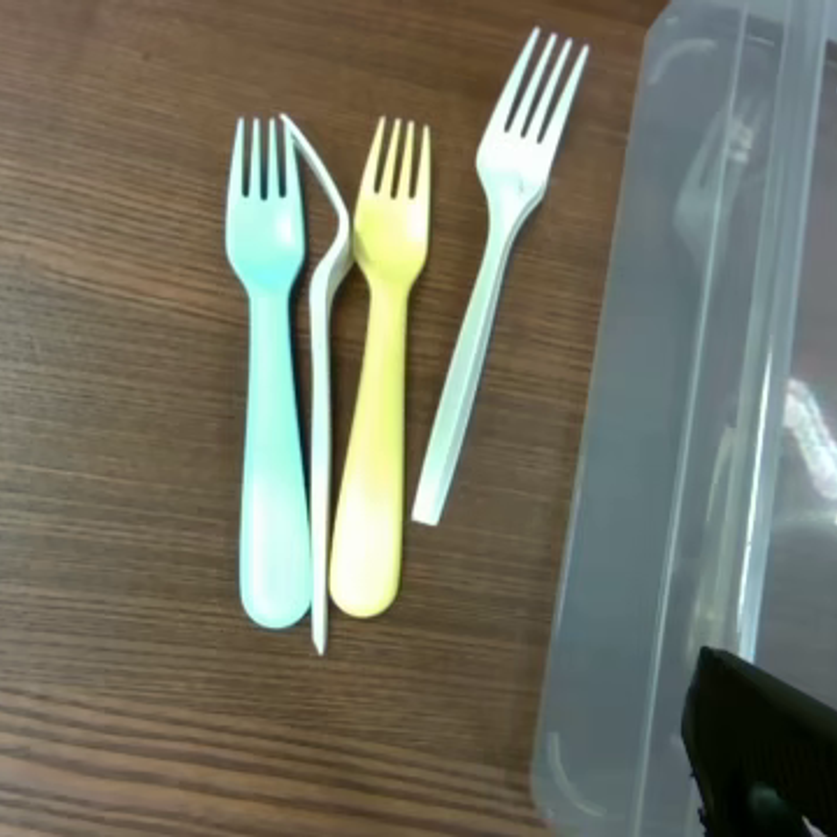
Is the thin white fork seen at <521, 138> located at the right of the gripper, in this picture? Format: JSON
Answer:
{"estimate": true}
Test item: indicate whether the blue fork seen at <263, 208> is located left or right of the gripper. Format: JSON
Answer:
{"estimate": "left"}
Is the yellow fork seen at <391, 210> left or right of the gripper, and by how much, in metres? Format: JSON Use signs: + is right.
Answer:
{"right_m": 0.021}
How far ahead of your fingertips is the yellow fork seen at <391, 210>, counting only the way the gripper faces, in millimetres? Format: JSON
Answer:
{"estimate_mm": 185}
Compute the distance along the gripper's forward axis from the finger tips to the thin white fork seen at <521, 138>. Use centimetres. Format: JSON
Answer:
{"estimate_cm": 21.0}
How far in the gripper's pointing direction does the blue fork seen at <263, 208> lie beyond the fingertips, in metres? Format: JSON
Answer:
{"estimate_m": 0.177}
